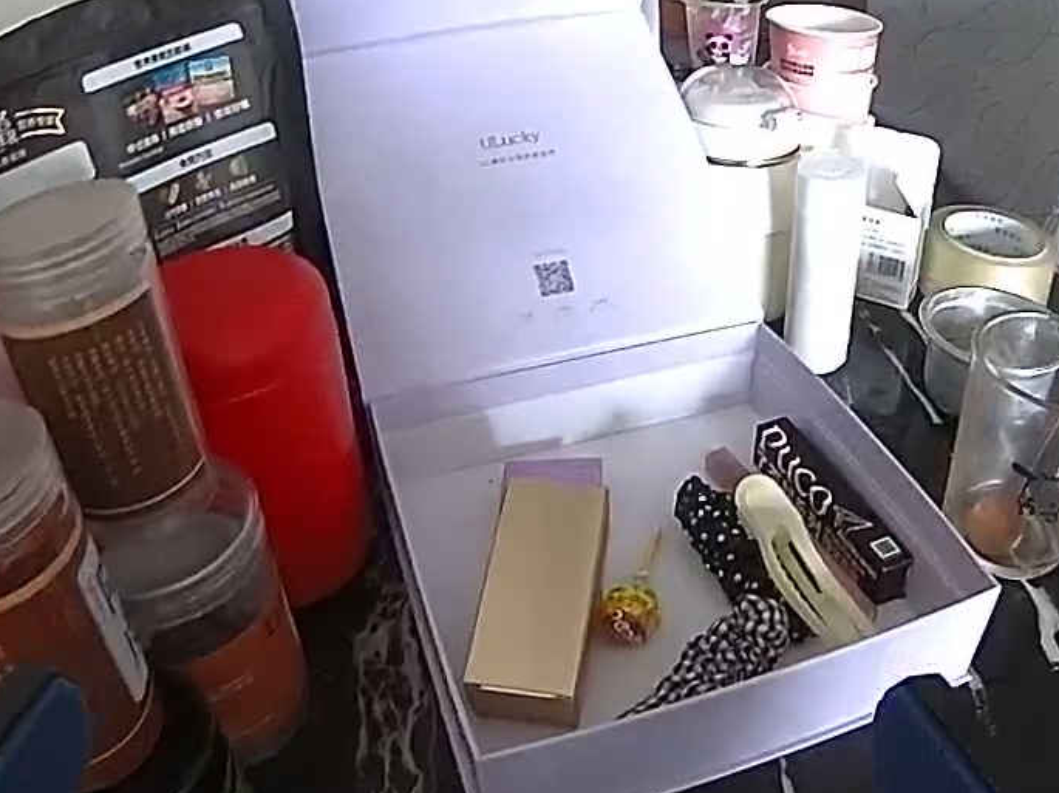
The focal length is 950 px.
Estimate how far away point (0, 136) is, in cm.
38.8
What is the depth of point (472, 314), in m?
0.495
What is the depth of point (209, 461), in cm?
34.3
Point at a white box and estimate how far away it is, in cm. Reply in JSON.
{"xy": [506, 150], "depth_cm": 52.8}
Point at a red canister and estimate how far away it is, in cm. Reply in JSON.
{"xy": [257, 333], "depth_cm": 37.1}
